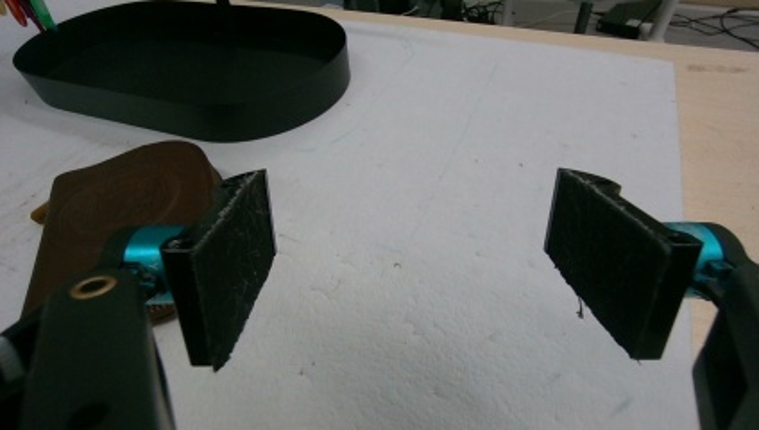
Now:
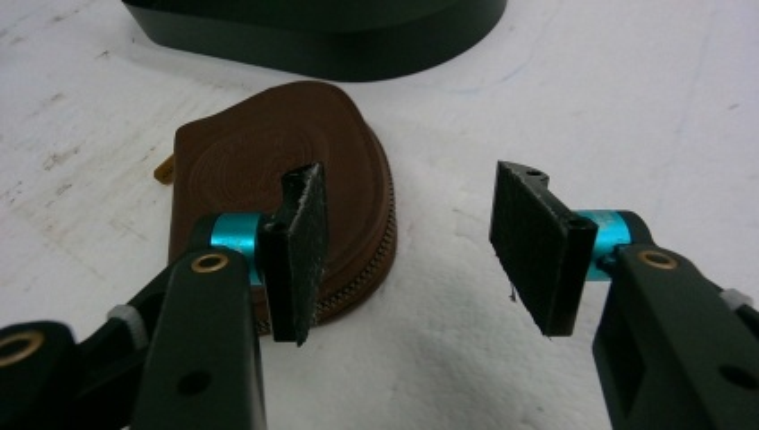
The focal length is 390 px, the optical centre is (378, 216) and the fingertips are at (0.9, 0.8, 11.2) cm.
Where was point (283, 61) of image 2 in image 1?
[164, 124]
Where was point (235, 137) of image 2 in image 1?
[105, 182]
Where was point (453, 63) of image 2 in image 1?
[300, 129]
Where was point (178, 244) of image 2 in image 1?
[40, 280]
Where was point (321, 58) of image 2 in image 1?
[198, 122]
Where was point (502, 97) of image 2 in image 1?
[330, 154]
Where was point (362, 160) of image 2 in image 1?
[205, 198]
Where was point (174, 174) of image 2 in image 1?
[47, 214]
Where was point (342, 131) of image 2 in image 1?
[194, 178]
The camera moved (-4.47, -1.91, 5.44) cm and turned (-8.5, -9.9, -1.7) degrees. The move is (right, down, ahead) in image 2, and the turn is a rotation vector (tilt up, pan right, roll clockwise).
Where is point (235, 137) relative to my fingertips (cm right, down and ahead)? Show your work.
In image 1: (105, 182)
Lens distortion: small
Corrected for the turn = (105, 182) rotated by (8.5, 9.9, 1.7) degrees = (192, 122)
Disparity in x = 192 - 235 = -43 px
Pixels from centre = 192 - 378 = -186 px
Depth = (focal length · move right - pixels from centre · move ahead) / disparity = (390 · (-4.47) - (-186) · 5.44) / (-43) = (-1743.3 - (-1011.84)) / (-43) = -731.46 / (-43) = 17.0 cm
Right of the camera = (x - centre x) · depth / focal length = (235 - 378) · 17.0 / 390 = -6.2 cm
Down from the camera = (y - centre y) · depth / focal length = (137 - 216) · 17.0 / 390 = -3.4 cm
Offset = (right, down, depth) - fingertips = (-6.2, -3.4, 17.0) - (0.9, 0.8, 11.2) = (-7.1, -4.2, 5.8) cm
Between the fingers? no
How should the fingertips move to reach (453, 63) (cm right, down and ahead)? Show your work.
In image 1: (300, 129)
Lens distortion: small
Corrected for the turn = (300, 129) rotated by (8.5, 9.9, 1.7) degrees = (370, 67)
Disparity in x = 370 - 453 = -83 px
Pixels from centre = 370 - 378 = -8 px
Depth = (focal length · move right - pixels from centre · move ahead) / disparity = (390 · (-4.47) - (-8) · 5.44) / (-83) = (-1743.3 - (-43.52)) / (-83) = -1699.78 / (-83) = 20.5 cm
Right of the camera = (x - centre x) · depth / focal length = (453 - 378) · 20.5 / 390 = 3.9 cm
Down from the camera = (y - centre y) · depth / focal length = (63 - 216) · 20.5 / 390 = -8.0 cm
Offset = (right, down, depth) - fingertips = (3.9, -8.0, 20.5) - (0.9, 0.8, 11.2) = (3.0, -8.8, 9.3) cm
Between the fingers? no
